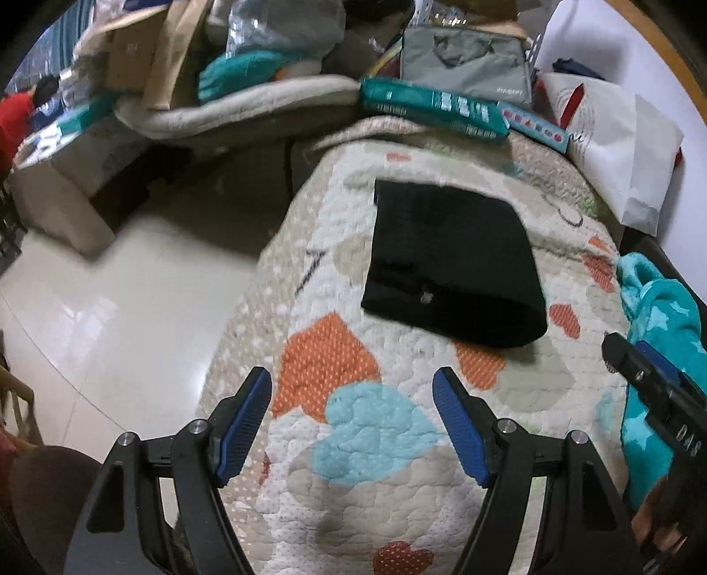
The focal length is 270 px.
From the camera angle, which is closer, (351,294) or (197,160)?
(351,294)

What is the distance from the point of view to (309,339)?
0.765 ft

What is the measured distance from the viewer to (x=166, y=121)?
1.401 feet

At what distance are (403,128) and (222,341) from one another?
1.644 feet

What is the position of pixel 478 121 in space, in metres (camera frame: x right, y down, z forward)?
(0.258, -0.363, 0.428)

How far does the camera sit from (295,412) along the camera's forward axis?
0.20 metres

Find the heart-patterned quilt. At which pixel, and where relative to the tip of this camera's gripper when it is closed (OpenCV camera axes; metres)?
(354, 434), offset (0.001, 0.067, 0.057)

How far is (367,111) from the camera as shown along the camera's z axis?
0.48m

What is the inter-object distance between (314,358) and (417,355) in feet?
0.29

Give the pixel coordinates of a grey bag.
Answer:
(469,67)

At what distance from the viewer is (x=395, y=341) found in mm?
236

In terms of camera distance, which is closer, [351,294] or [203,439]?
[203,439]

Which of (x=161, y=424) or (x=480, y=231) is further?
(x=161, y=424)

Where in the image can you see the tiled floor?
[111, 319]

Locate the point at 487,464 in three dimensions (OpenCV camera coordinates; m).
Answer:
(0.038, 0.047, 0.060)

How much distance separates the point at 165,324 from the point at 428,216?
0.66m

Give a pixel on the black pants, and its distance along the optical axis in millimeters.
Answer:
(451,261), 221 millimeters

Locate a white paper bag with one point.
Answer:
(619,146)

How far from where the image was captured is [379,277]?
233 millimetres

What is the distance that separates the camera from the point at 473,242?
0.778 feet

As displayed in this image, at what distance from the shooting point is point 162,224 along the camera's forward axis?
30.67 inches

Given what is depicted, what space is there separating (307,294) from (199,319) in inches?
18.89
